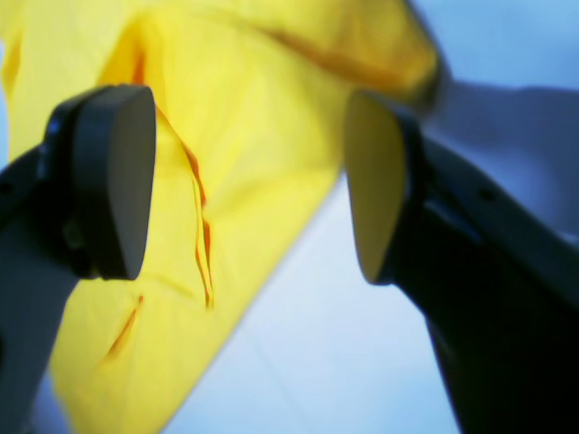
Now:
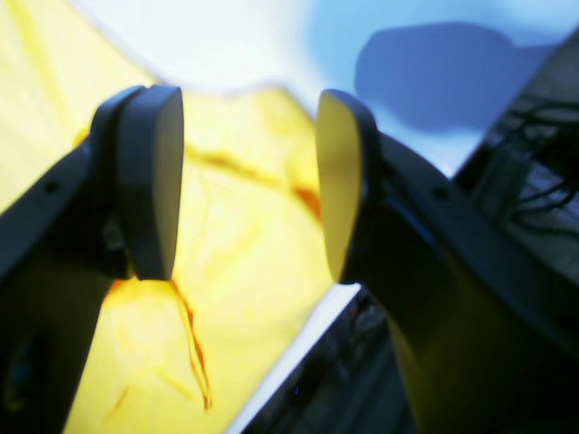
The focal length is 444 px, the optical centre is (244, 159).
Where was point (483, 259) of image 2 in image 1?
on the gripper
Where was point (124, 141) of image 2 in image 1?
on the gripper
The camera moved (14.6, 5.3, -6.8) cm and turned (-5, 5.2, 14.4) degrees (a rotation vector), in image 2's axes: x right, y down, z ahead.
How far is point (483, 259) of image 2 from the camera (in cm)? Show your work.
Match in image 1: it moves with the camera, so can't triangulate
Depth by eye ≈ 6.3 cm
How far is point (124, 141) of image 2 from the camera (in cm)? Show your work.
Match in image 1: it moves with the camera, so can't triangulate
Depth by eye ≈ 8.9 cm
